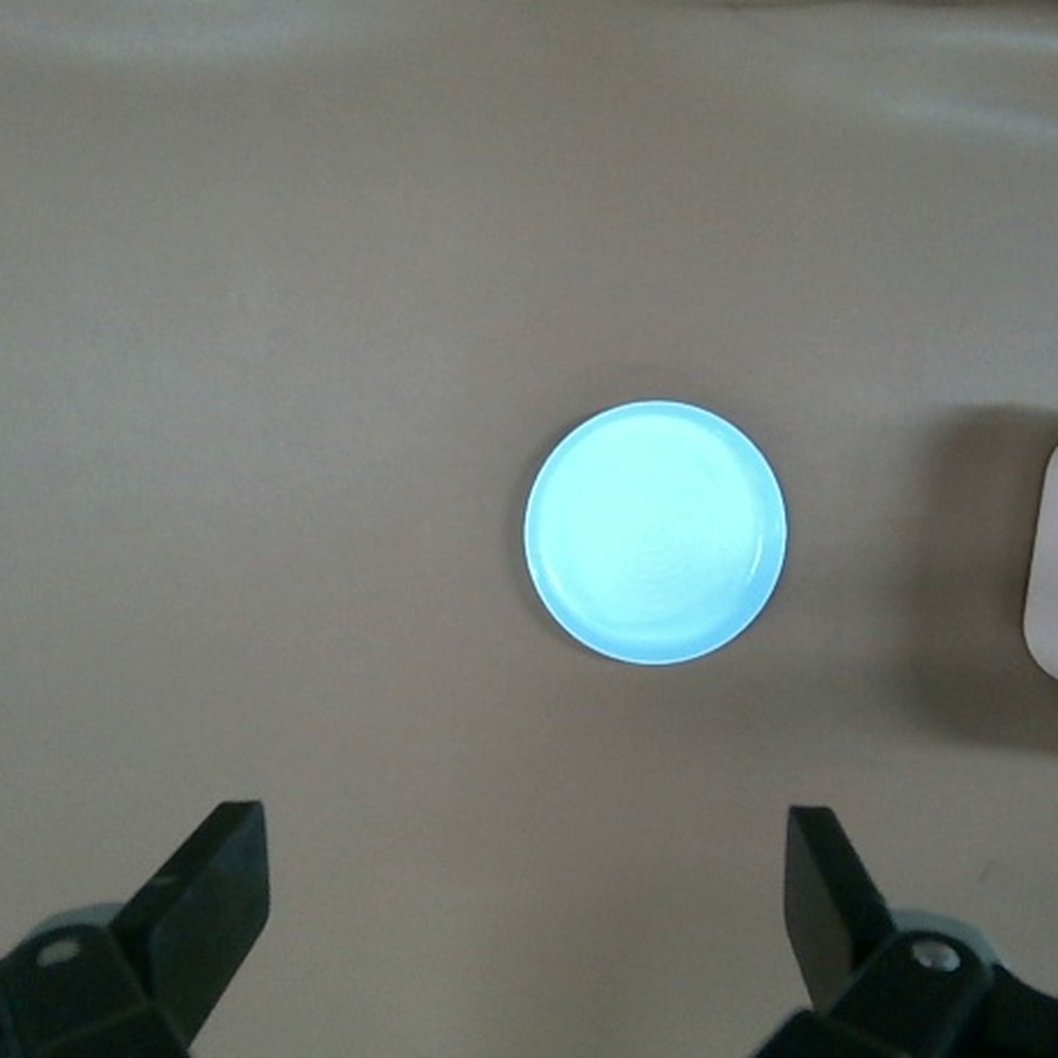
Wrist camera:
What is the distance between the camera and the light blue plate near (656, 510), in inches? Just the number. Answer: 25.1
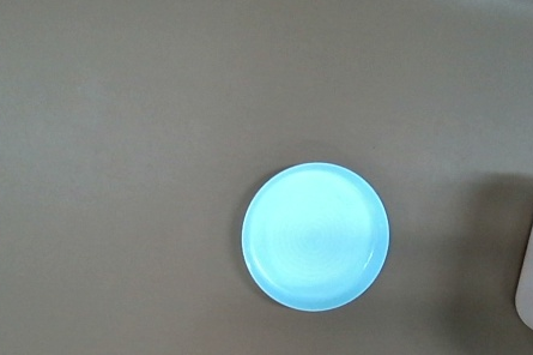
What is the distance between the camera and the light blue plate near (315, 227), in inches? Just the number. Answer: 23.3
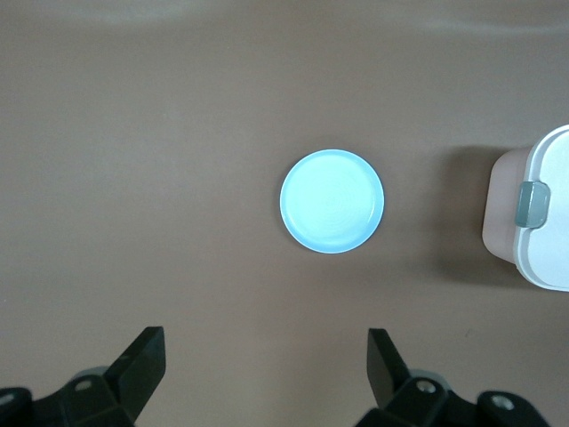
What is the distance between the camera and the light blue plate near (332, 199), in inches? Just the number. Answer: 24.8
